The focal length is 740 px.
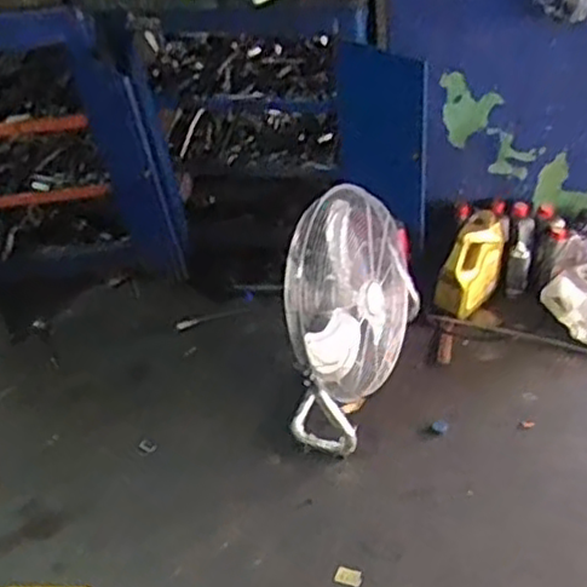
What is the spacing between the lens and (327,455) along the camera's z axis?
192.0 centimetres

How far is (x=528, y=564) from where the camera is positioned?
1.62 meters

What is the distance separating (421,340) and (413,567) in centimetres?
80.3

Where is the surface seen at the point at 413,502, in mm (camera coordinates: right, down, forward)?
(300, 525, 1778)

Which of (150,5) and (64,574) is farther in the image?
(150,5)

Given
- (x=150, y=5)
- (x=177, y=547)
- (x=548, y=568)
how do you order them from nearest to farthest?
1. (x=548, y=568)
2. (x=177, y=547)
3. (x=150, y=5)

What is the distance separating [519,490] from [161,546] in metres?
0.92

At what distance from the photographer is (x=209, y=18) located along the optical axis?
6.951ft

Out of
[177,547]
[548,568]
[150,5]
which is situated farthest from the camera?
[150,5]

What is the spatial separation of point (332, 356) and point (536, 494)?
641mm

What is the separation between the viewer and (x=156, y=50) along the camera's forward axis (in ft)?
8.01

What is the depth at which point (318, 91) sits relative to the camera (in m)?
2.39

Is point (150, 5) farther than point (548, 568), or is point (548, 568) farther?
point (150, 5)

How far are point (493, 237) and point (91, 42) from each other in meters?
1.18

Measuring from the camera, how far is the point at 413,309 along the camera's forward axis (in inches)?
87.78

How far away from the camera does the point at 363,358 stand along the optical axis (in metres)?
1.98

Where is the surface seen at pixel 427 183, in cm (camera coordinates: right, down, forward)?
(42.3, -32.2, 235.8)

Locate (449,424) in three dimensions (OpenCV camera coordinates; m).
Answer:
(0.435, 0.361, 1.995)

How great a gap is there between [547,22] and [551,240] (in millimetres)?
605

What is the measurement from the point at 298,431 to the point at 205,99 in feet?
3.59

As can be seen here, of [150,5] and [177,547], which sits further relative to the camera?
[150,5]

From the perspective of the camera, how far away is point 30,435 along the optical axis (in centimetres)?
226.8

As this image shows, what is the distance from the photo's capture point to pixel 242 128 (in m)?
2.56
